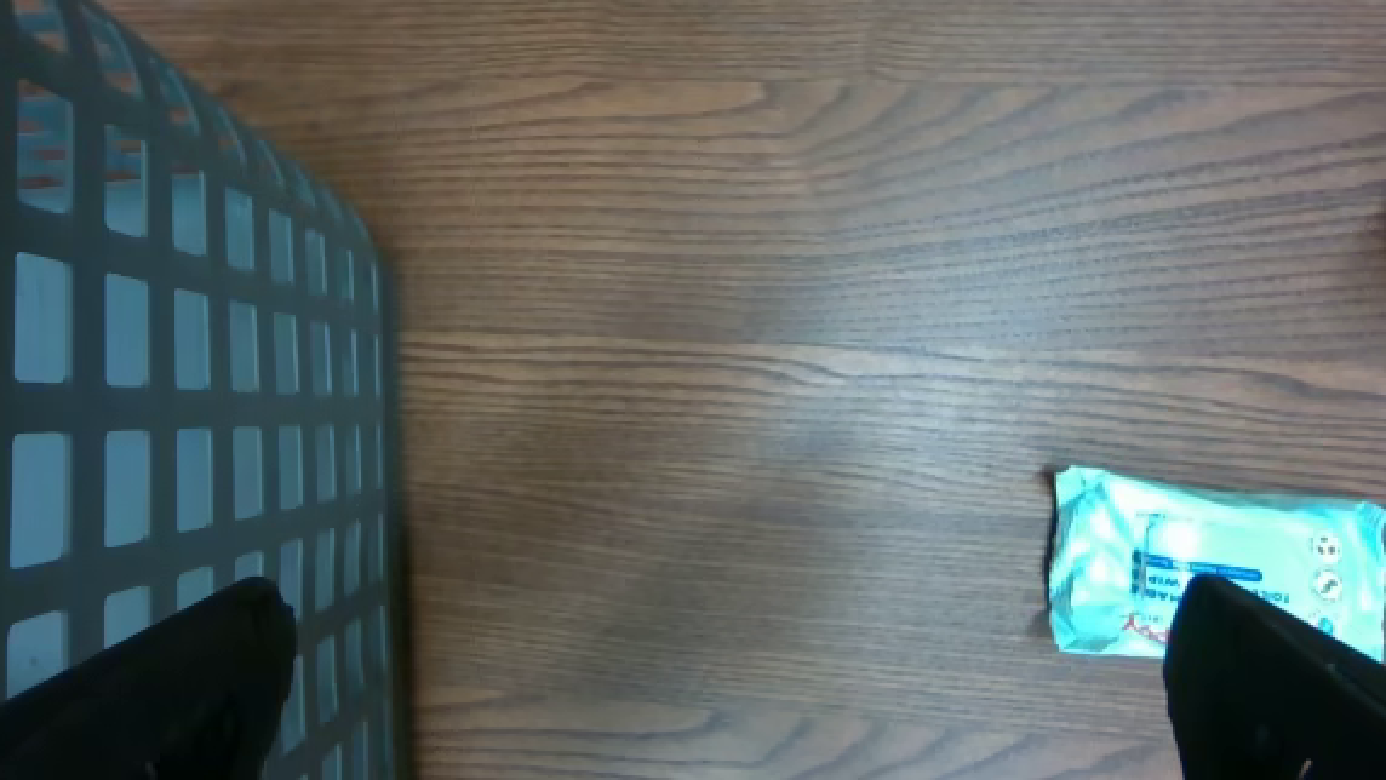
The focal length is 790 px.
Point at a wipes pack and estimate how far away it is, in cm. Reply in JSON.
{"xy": [1152, 534], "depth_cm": 31.1}
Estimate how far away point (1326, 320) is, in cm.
33.4
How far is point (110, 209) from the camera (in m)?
0.18
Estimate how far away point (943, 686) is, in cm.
33.6
